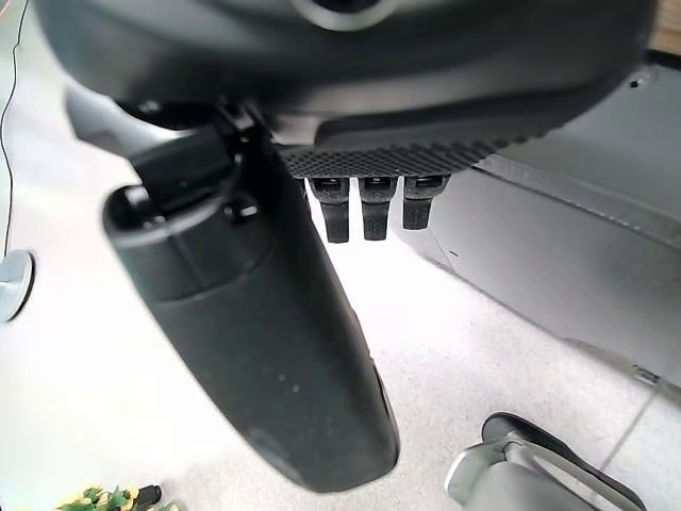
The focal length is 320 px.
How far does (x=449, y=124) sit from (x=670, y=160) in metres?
0.183

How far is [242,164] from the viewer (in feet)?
0.173

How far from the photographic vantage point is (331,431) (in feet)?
0.273

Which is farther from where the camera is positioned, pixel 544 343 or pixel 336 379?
pixel 544 343

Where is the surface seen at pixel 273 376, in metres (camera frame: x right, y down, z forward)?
(-0.014, 0.025, 0.070)

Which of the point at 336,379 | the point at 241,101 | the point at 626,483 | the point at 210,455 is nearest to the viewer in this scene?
the point at 241,101

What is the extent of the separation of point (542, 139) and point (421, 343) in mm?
408

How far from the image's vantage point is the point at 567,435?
430 millimetres

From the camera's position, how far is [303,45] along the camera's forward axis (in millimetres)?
41

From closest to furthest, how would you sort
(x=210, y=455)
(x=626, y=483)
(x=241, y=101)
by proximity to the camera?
(x=241, y=101) < (x=626, y=483) < (x=210, y=455)

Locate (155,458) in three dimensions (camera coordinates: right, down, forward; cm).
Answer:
(-37.1, 39.2, 63.7)

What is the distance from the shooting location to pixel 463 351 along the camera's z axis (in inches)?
19.81

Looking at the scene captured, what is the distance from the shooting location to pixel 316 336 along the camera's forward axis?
0.068 meters

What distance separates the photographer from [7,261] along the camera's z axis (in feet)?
3.344

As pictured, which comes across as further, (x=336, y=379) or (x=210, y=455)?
(x=210, y=455)

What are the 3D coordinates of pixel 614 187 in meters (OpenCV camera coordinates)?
(0.139, -0.039, 0.159)

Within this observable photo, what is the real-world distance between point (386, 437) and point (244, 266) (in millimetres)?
70

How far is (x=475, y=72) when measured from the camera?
0.044m

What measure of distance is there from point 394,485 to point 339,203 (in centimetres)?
50.9

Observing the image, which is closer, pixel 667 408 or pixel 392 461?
pixel 392 461

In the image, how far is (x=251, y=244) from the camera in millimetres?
55

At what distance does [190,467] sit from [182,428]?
7.4cm

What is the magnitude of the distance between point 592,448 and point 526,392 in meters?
0.098
